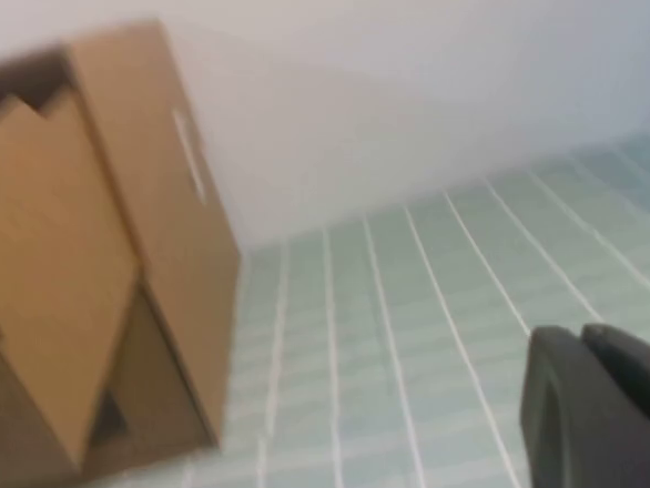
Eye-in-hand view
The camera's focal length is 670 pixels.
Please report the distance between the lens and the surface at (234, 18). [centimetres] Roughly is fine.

about 62 centimetres

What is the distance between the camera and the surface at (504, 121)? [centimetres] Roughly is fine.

about 67 centimetres

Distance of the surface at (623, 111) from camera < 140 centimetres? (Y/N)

Y

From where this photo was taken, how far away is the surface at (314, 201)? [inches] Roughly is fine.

about 27 inches

